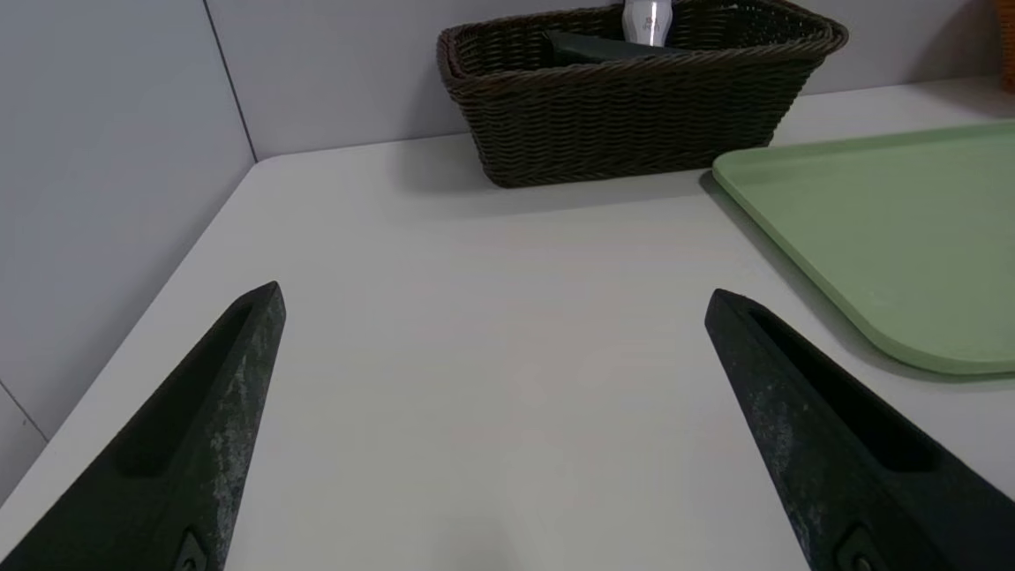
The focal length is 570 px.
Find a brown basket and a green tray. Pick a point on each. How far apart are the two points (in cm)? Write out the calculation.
Brown basket: at (585, 122), depth ≈ 43.6 cm
Green tray: at (883, 208), depth ≈ 38.6 cm
Difference in the image plane ≈ 20.8 cm
Depth difference = 43.6 - 38.6 = 5.0 cm
Distance = √(difference in the image plane² + depth difference²) = √(20.8² + 5.0²) = 21.4 cm
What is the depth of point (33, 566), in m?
0.062
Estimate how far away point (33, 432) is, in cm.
30.9
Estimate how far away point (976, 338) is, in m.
0.276
